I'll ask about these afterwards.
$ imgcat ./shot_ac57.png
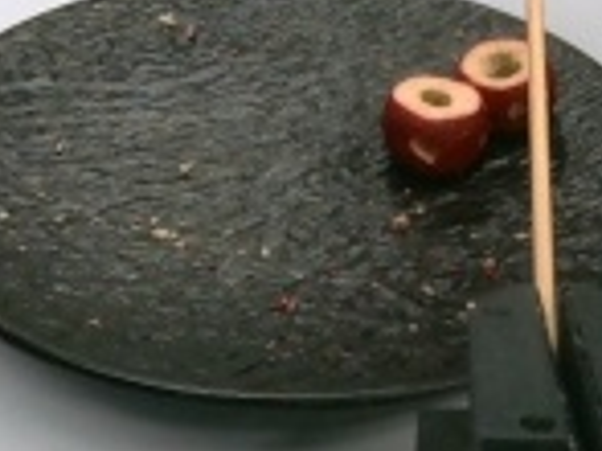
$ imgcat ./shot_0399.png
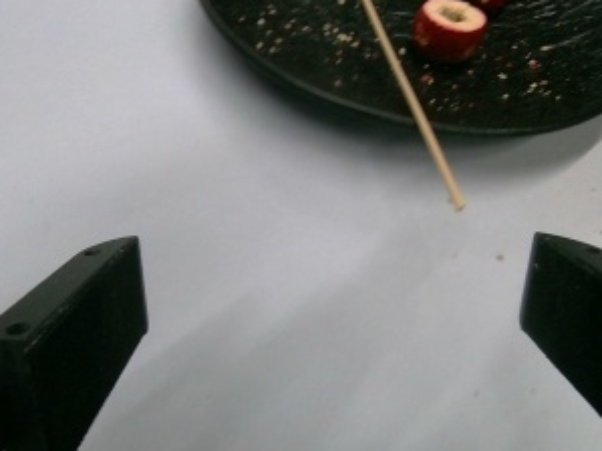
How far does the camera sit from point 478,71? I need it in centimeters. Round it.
19 cm.
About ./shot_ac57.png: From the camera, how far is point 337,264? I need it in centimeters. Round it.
23 cm.
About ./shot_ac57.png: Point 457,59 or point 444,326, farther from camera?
Point 457,59.
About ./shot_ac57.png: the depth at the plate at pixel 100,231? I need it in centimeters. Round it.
24 cm.
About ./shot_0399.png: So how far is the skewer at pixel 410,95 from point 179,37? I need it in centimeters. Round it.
11 cm.
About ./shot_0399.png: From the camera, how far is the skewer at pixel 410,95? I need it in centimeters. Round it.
17 cm.
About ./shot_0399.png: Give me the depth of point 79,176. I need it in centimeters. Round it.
15 cm.
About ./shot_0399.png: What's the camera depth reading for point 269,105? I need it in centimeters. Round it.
18 cm.
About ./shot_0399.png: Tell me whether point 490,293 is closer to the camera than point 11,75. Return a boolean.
True
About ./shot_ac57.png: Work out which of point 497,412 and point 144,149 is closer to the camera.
Point 497,412.
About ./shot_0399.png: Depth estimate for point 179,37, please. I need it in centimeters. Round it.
20 cm.
